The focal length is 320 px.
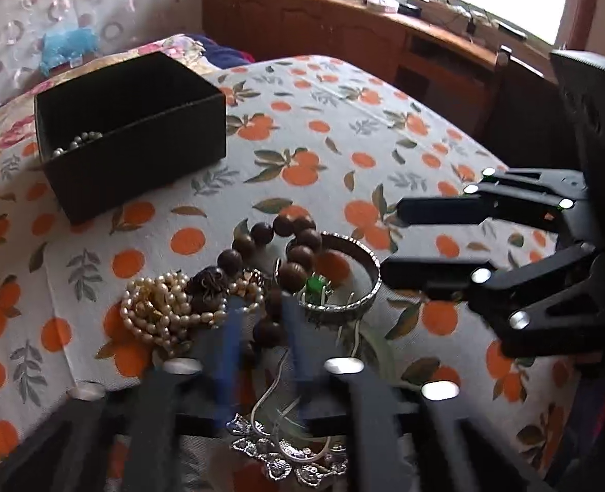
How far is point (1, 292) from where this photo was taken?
13.0cm

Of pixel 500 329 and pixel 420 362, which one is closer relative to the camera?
pixel 500 329

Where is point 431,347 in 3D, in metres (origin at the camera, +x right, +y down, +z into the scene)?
(0.075, 0.058, 0.166)

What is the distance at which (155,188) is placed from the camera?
0.20m

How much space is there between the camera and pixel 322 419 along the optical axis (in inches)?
2.66

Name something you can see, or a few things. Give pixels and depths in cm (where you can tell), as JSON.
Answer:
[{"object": "silver hair comb", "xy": [290, 458], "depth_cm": 11.4}, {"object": "green stone", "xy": [315, 286], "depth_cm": 17.0}, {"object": "silver bangle", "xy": [359, 288]}, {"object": "brown bead bracelet", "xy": [295, 247]}, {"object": "pearl strand", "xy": [166, 314]}, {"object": "black box", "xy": [130, 134], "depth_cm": 15.8}]

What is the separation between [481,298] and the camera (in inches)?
4.52

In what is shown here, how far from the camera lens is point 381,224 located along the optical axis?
217 millimetres

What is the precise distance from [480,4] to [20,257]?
187.1 cm

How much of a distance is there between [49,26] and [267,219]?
6.666 feet

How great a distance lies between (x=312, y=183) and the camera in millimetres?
231

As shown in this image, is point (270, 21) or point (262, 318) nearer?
point (262, 318)

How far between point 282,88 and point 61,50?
5.973ft

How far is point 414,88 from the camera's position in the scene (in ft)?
4.40

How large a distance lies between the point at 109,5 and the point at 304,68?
183.8cm

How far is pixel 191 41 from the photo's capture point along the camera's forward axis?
1.12m

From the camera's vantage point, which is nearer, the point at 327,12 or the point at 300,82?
the point at 300,82

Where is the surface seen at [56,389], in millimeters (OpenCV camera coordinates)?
(-121, 76, 112)
